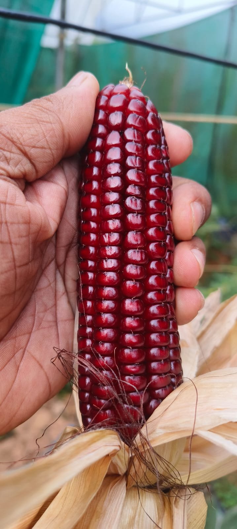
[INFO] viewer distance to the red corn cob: 18 cm
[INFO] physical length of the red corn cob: 12 cm
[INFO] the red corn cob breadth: 3 cm
